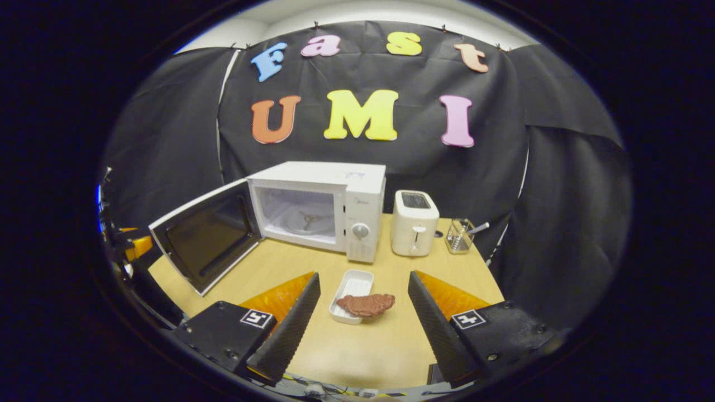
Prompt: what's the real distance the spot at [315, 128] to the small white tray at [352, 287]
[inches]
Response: 30.9 in

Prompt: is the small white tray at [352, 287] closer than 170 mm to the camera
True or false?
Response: false

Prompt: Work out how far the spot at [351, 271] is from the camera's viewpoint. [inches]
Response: 16.4 in

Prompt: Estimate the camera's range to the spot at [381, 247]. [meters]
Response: 0.570 m

